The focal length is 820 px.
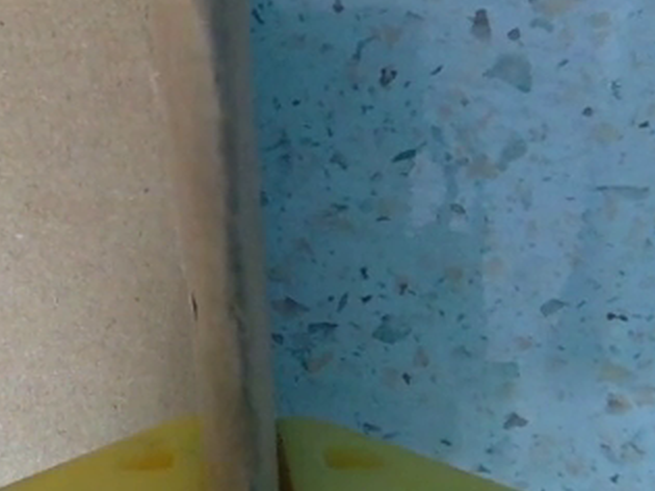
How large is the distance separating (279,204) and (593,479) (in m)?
0.053

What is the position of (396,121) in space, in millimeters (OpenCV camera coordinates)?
(8, -15, 101)

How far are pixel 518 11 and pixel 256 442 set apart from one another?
0.060 m

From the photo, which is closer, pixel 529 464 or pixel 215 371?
pixel 215 371

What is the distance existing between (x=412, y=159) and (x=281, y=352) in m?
0.030

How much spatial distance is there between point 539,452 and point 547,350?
0.013 m

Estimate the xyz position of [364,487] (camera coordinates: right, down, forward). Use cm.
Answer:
(0.3, 2.1, 7.6)

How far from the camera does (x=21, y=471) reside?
0.353 ft

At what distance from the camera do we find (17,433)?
0.349ft

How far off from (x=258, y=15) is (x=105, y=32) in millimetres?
19

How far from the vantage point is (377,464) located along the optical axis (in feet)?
0.264

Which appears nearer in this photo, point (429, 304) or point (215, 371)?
point (215, 371)

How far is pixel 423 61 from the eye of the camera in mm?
100

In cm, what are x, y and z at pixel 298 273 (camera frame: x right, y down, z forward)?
(-0.4, 0.3, 10.4)

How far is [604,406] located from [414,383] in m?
0.024

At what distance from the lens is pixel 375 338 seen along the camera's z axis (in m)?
0.107

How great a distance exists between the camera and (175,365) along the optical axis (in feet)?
0.346

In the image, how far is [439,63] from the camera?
100 millimetres

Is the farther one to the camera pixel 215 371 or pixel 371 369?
pixel 371 369

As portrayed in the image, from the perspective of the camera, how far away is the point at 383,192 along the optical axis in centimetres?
10.3

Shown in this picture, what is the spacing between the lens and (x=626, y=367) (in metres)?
0.108
